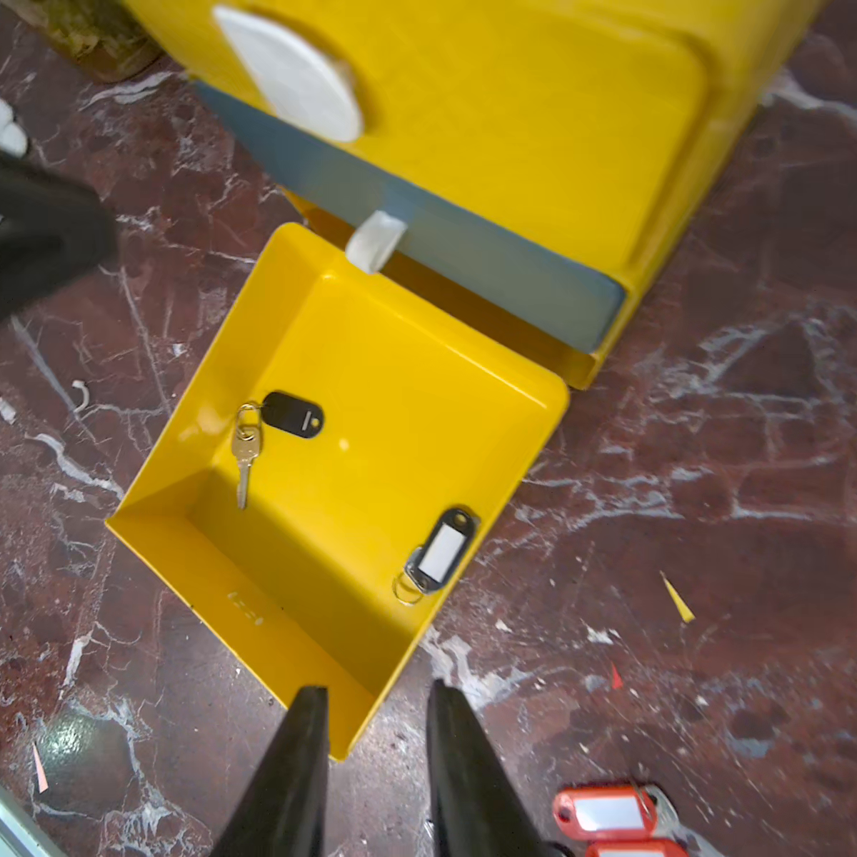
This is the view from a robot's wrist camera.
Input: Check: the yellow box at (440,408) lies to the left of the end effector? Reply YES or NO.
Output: NO
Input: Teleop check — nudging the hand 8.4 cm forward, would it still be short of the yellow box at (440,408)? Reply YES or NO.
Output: YES
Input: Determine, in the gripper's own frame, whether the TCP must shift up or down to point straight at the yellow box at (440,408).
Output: down
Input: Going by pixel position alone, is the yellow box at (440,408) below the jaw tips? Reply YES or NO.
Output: NO
